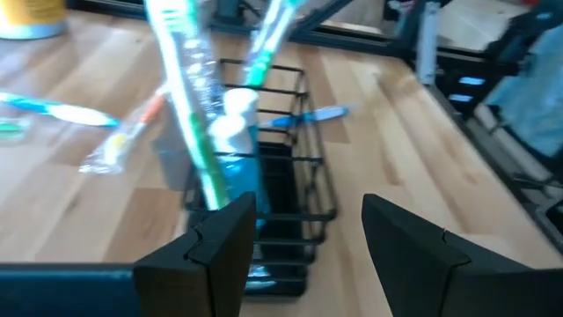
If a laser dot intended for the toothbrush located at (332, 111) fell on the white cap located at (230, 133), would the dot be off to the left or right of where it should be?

left

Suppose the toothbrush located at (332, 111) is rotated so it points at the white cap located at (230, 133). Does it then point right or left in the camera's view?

left

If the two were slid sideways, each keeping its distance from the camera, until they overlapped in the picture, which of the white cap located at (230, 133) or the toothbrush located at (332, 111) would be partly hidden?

the toothbrush

